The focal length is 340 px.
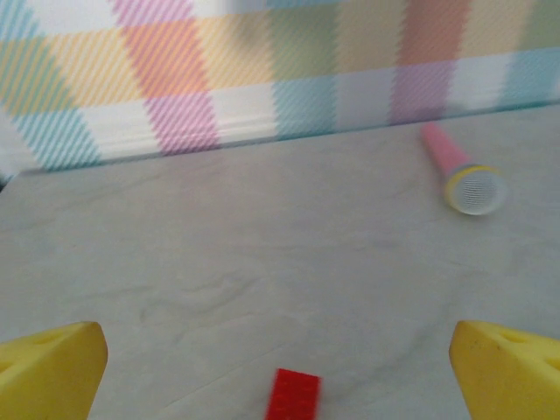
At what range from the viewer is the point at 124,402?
25.0 cm

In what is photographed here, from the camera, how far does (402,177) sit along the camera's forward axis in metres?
0.420

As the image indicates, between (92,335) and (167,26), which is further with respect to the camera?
(167,26)

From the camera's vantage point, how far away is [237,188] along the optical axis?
0.426 metres

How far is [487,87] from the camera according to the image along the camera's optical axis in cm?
51.8

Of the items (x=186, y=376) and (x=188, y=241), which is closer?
(x=186, y=376)

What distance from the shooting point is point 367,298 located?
299 mm

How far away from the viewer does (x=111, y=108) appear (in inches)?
18.08

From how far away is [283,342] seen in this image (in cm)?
27.5

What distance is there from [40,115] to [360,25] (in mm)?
435

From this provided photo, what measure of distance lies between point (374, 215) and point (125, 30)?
36.1 cm

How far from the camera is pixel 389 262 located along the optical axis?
0.326 meters

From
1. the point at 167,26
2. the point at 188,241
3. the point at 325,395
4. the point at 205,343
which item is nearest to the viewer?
the point at 325,395

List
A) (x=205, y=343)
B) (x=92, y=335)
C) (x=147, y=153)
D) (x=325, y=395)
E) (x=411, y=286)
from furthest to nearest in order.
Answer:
(x=147, y=153) → (x=411, y=286) → (x=205, y=343) → (x=325, y=395) → (x=92, y=335)

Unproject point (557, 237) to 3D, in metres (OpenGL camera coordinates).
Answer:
(0.277, -0.026, -0.333)

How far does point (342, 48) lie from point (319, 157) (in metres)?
0.145

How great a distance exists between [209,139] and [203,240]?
0.200 metres

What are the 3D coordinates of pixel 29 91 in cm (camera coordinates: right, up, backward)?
(-31.2, 15.2, -43.1)

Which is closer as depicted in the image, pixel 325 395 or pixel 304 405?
pixel 304 405

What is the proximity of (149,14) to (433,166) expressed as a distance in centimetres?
38.8

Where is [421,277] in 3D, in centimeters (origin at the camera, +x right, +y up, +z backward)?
(13.3, -6.1, -31.1)

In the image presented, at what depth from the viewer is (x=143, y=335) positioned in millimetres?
289

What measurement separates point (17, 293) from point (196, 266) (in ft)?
0.574
